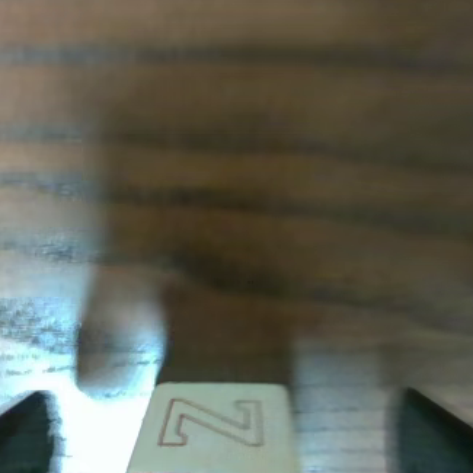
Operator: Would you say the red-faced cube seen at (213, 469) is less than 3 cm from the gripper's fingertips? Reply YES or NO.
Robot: YES.
